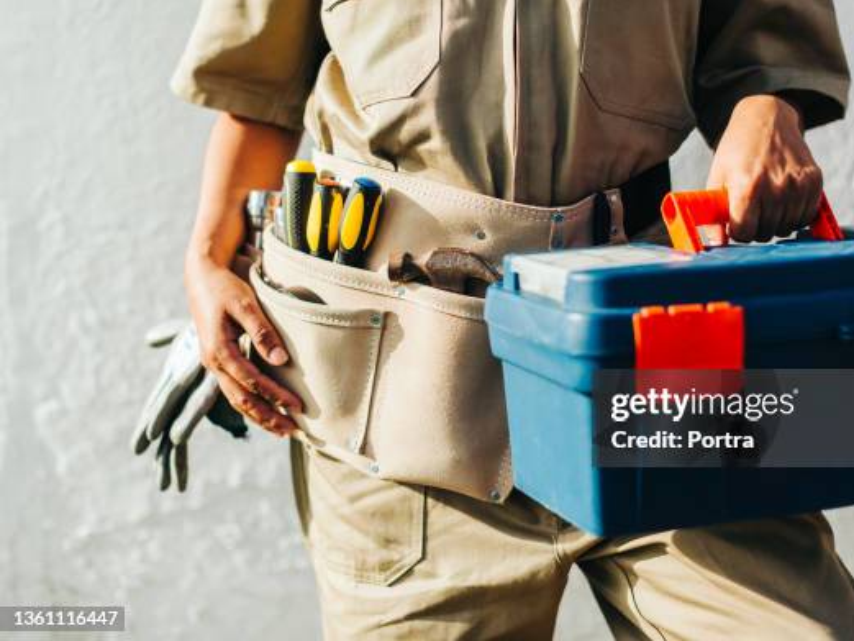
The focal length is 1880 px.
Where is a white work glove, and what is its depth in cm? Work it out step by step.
Location: (181, 404)
Edges: (177, 489), (184, 322)
Span in the image = √((184 - 177)² + (489 - 322)²) = 167 px
Physical span ≈ 15.8 cm
Depth = focal length · physical span / span in the image = 1880 · 15.8 / 167 = 177.9 cm
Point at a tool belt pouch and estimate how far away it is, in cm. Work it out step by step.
Location: (405, 340)
Edges: (376, 474), (438, 186)
Span in the image = √((438 - 376)² + (474 - 186)²) = 295 px
Physical span ≈ 24.2 cm
Depth = focal length · physical span / span in the image = 1880 · 24.2 / 295 = 154.2 cm
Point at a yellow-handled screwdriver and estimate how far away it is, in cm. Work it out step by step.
Location: (359, 222)
Edges: (348, 264), (369, 179)
Span in the image = √((369 - 348)² + (264 - 179)²) = 88 px
Physical span ≈ 7.2 cm
Depth = focal length · physical span / span in the image = 1880 · 7.2 / 88 = 153.8 cm
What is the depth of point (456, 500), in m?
1.580
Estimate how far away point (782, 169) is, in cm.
141.0
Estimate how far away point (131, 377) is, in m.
2.331
